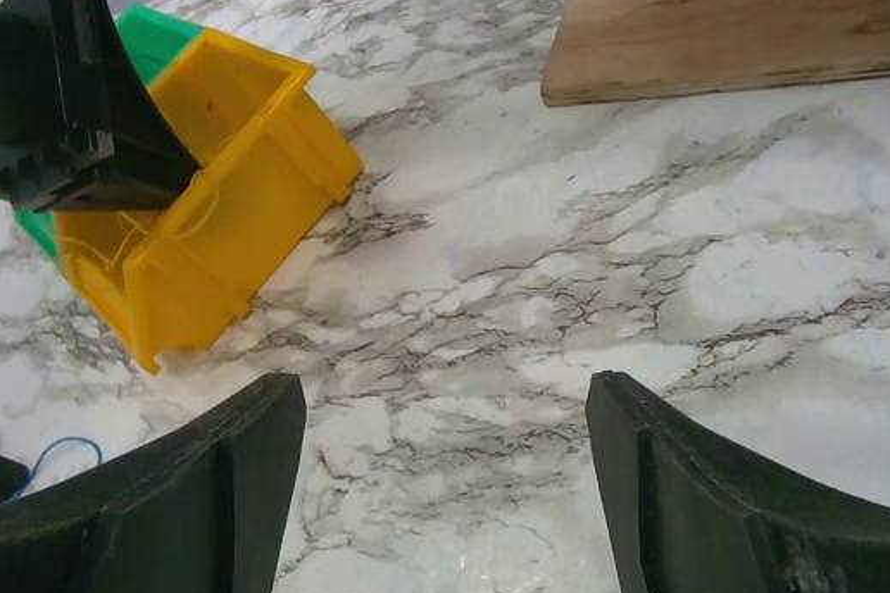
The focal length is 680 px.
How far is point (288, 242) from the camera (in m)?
0.402
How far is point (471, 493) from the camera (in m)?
0.282
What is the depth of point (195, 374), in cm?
38.4
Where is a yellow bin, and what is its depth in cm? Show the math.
Pixel: (175, 273)
Endpoints: (100, 313), (312, 67)
Size in pixels = sqrt((312 - 100)**2 + (313 - 67)**2) = 325 px
True size ~ 18.5 cm
Depth = focal length * true size / size in pixels = 680 * 18.5 / 325 = 38.7 cm
